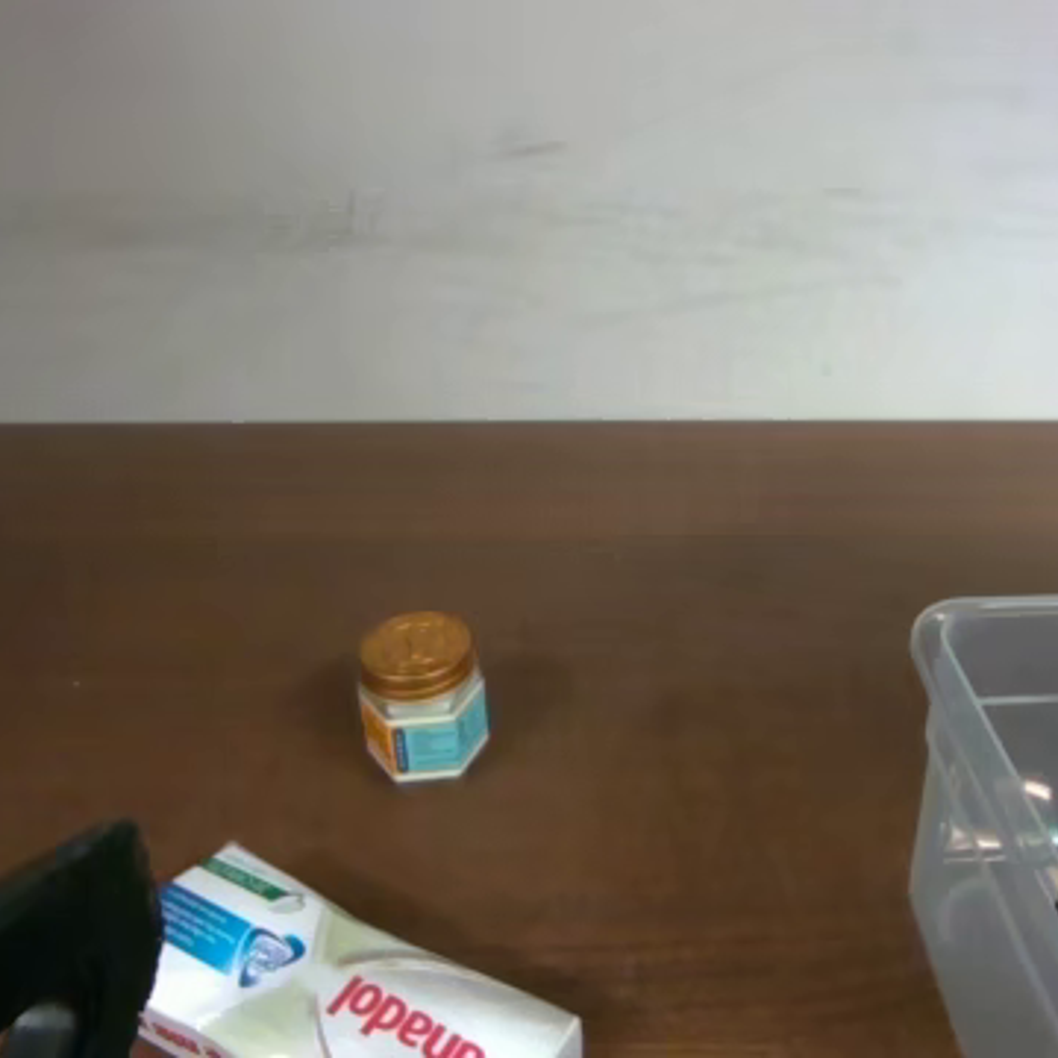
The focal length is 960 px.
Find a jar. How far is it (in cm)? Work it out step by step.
Position in the image: (421, 677)
Edges: (423, 612), (423, 780)
Span in the image = 780 - 612 = 168 px
Real span ~ 5.9 cm
Distance from the camera = focal length * real span / span in the image = 960 * 5.9 / 168 = 33.7 cm
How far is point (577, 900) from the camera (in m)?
0.301
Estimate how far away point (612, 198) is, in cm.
56.4
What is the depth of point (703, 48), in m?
0.526
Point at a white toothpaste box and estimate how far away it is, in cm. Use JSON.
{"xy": [289, 983], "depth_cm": 23.8}
